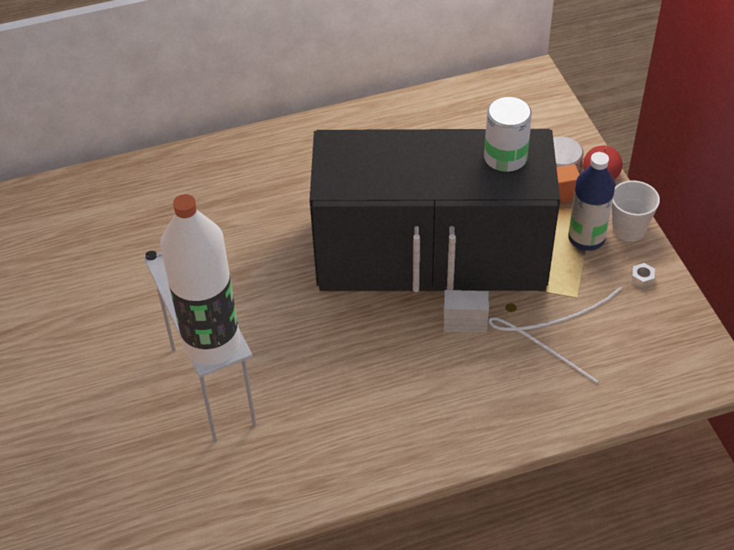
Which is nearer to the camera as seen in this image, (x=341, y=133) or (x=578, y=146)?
(x=341, y=133)

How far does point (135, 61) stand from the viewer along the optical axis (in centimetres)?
236.5

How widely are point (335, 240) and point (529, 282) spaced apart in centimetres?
36.2

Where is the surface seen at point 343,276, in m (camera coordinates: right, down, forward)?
(-0.042, 0.003, 2.207)

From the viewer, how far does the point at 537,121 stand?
252.1 centimetres

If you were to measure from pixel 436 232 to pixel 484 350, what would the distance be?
22.5 centimetres

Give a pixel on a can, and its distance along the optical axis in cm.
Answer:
(507, 134), 203.9 cm

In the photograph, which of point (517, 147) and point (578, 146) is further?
point (578, 146)

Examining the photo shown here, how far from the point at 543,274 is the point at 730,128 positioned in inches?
23.88

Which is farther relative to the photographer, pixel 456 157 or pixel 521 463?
pixel 456 157

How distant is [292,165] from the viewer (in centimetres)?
245.5

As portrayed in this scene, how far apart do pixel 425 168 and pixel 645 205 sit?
0.460 metres

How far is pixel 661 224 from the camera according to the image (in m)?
2.942

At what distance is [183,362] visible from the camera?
2.150 meters

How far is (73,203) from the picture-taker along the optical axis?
240.1cm

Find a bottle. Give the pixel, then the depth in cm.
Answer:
(592, 205), 219.8 cm

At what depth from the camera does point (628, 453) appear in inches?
114.68

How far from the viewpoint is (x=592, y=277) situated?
2.251 metres

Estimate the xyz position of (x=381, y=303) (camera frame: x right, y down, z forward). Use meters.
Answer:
(0.026, 0.051, 2.224)
